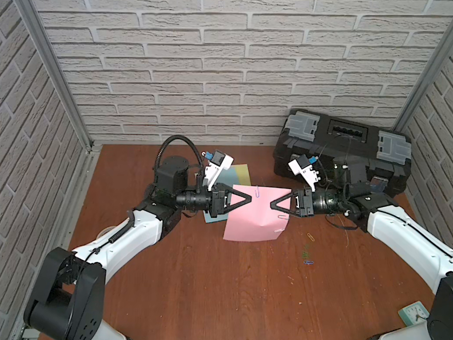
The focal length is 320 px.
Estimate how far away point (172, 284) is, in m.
0.881
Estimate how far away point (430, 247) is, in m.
0.505
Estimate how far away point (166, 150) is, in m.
0.651
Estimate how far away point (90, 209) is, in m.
1.045
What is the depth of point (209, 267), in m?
0.915
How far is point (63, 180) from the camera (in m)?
1.103
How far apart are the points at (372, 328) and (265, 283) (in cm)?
29.2
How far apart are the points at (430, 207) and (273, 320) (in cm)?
64.2
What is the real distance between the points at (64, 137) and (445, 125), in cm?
124.0
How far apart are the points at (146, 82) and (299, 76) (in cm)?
51.3
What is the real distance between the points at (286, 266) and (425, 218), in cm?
51.7
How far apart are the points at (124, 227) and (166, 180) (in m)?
0.130
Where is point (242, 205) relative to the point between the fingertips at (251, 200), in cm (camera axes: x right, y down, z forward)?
-2.1, 1.3, 0.0
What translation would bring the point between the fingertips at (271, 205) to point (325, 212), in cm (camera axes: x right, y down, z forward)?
11.6, 1.0, -5.4
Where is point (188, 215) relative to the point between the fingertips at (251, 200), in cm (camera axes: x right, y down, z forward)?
-14.8, 3.7, -0.2
